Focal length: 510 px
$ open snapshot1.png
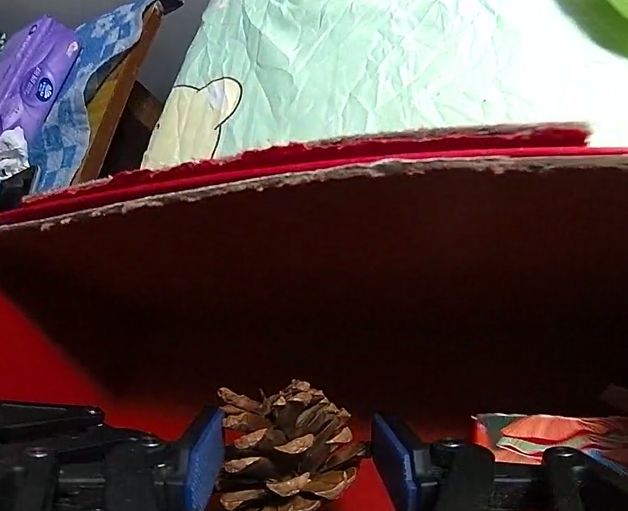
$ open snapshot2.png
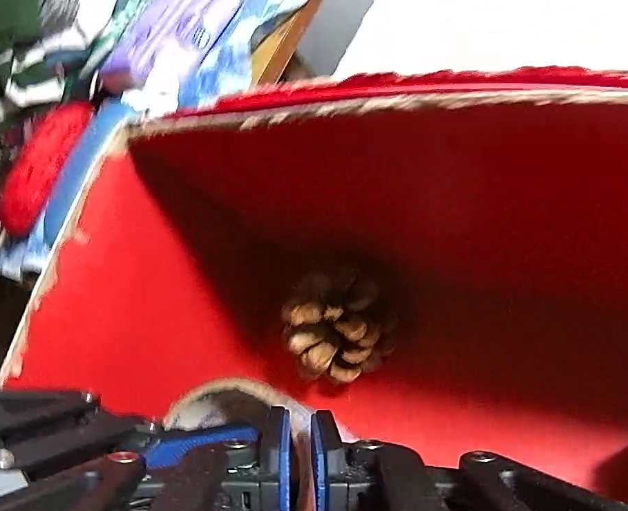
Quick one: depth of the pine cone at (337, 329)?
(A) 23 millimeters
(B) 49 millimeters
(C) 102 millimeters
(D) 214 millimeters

D

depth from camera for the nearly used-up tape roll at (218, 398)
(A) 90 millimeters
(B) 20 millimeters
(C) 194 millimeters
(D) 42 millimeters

C

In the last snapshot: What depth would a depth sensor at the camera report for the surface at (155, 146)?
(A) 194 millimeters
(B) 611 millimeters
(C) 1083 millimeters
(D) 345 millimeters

A

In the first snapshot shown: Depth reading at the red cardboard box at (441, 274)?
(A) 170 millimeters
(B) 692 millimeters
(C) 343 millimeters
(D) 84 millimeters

A

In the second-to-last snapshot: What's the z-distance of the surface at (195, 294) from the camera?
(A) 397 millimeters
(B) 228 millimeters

B

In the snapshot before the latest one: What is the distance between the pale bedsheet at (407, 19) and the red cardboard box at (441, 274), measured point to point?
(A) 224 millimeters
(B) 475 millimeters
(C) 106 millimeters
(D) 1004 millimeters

A

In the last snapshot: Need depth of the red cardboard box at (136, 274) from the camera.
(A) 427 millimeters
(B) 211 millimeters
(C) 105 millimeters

B

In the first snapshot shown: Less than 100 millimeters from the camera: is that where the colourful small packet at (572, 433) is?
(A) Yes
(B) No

B

